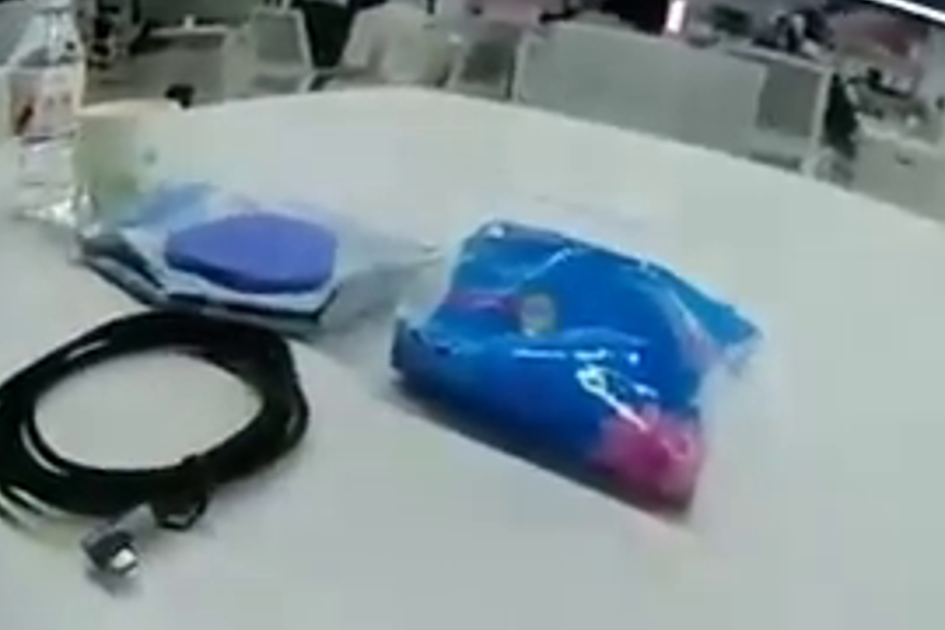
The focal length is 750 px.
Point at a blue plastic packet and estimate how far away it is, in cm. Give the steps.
Location: (565, 344)
Edge pixels: (527, 453), (611, 249)
Apparent span = √((611 − 527)² + (453 − 249)²) = 221 px
Real span ≈ 8.8 cm
Distance = focal length × real span ÷ apparent span = 750 × 8.8 ÷ 221 = 29.9 cm
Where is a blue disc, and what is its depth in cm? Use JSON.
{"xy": [246, 250], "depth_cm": 37.5}
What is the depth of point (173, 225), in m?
0.394
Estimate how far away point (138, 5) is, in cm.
423.5
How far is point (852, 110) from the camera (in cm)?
255.4
